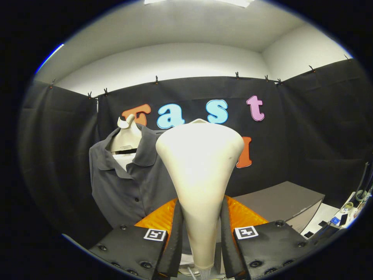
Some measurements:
The depth of the cream garment steamer seen at (201, 167) is twelve centimetres.
The real-world distance between the cream garment steamer seen at (201, 167) and the point at (296, 146) is approximately one hundred thirty-three centimetres.
The distance separating the point at (172, 121) and the point at (263, 129) is roughly eighty-two centimetres.
The camera depth at the point at (259, 57) is one hundred thirty centimetres.
Measured from the camera, the point at (144, 124) is ninety-six centimetres away.
